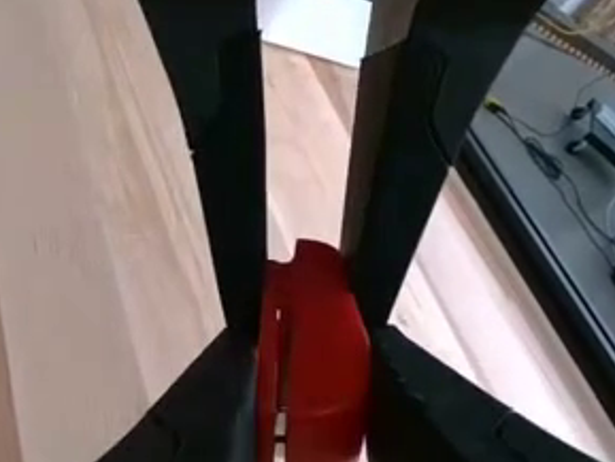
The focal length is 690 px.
Not the pixel distance, the real one: how far is the point at (609, 184) from the point at (128, 88)?
It's about 3.462 metres.
Find the distance between the point at (609, 184) and the camera.
Its depth is about 3.427 metres.
Please report the distance between the lens and the point at (128, 88).
Roughly 0.321 metres.
